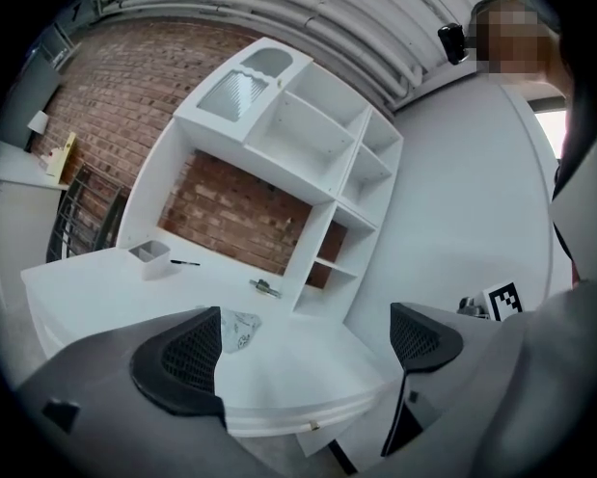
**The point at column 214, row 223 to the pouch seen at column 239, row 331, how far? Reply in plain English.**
The segment joining the point at column 214, row 223 and the pouch seen at column 239, row 331 has a length of 23.6 in.

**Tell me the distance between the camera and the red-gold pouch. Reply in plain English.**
I can't tell, because I don't see any red-gold pouch.

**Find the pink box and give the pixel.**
This photo doesn't show any pink box.

